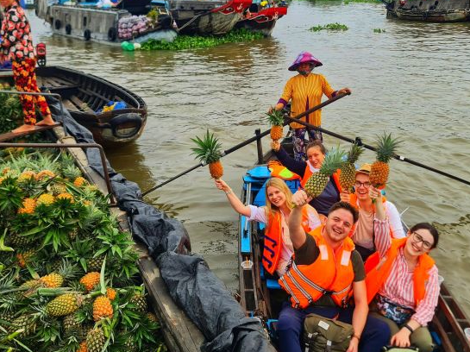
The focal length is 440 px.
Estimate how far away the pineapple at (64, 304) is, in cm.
329.7
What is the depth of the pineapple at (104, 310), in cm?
330.7
